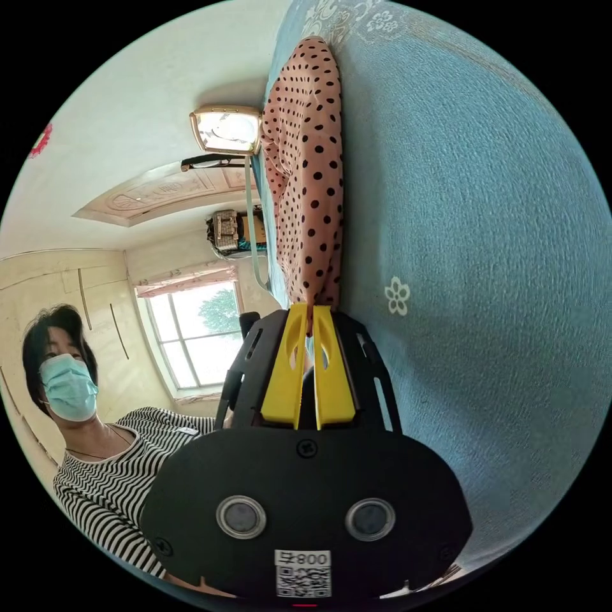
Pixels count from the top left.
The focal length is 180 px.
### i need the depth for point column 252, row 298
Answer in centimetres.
around 386.5 cm

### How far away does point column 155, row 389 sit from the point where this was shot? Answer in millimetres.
around 3445 mm

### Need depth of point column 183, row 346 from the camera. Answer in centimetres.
around 406.1 cm

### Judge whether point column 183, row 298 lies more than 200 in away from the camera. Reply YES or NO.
NO

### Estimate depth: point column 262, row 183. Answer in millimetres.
around 1002 mm

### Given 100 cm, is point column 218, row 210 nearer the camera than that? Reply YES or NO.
NO

